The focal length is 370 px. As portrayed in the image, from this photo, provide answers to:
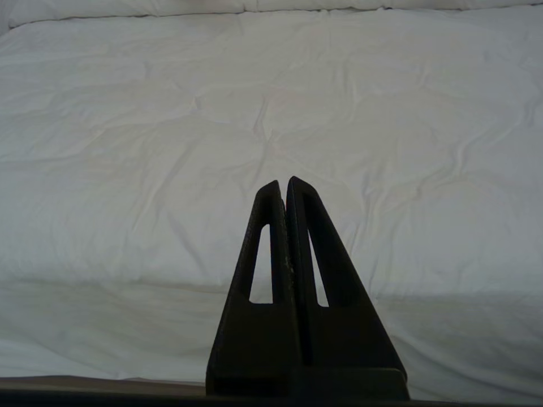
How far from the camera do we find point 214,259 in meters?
0.433

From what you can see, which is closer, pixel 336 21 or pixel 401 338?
pixel 401 338

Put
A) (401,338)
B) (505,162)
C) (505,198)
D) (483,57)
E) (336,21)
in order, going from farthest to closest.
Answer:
(336,21) → (483,57) → (505,162) → (505,198) → (401,338)

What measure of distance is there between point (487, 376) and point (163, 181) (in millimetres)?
497

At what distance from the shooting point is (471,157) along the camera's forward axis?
22.14 inches

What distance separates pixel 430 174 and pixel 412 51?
0.484 metres

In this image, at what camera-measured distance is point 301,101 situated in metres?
0.700

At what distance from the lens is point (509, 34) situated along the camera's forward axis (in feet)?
3.111

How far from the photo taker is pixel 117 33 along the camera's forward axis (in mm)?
986

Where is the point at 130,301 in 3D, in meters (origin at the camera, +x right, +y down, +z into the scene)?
(-0.181, 0.125, 0.455)

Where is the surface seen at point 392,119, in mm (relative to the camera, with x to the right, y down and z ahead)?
(208, -146, 648)

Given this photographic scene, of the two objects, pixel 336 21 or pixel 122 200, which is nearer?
pixel 122 200

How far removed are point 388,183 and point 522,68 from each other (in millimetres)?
535

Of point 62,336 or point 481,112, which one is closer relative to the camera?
point 62,336

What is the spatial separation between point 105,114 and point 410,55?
68.6 centimetres

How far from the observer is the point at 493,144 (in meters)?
0.590

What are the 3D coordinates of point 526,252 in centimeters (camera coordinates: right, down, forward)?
(29.7, 5.8, 43.7)

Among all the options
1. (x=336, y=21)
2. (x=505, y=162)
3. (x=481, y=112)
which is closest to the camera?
(x=505, y=162)

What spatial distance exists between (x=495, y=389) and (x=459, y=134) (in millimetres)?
377

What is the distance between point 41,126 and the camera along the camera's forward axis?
623mm

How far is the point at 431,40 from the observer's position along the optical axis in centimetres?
92.7

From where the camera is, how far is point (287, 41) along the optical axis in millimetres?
932

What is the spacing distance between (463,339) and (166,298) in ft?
1.198
